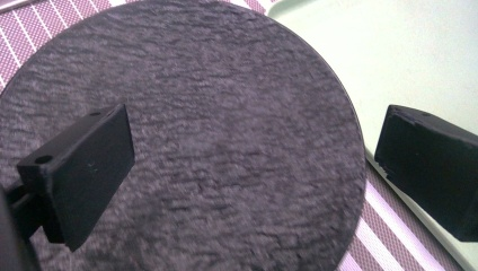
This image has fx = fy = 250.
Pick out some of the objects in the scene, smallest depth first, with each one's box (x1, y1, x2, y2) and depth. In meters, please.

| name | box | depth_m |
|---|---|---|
| round dark slate plate | [0, 0, 365, 270] | 0.154 |
| striped placemat | [0, 0, 460, 271] | 0.156 |
| pale green tray | [267, 0, 478, 270] | 0.222 |

